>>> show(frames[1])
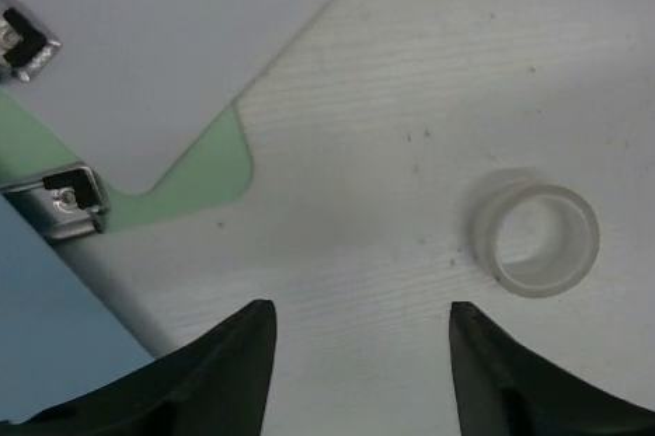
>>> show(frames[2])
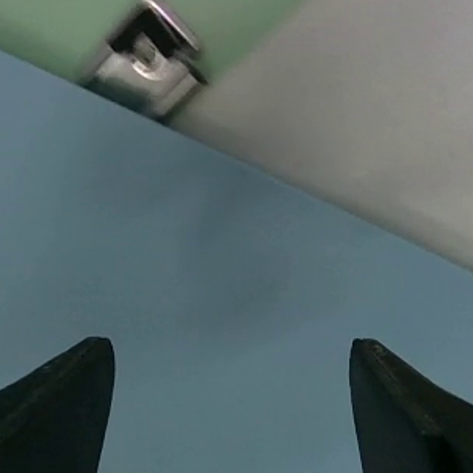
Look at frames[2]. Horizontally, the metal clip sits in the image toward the left.
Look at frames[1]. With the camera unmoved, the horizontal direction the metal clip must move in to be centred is right.
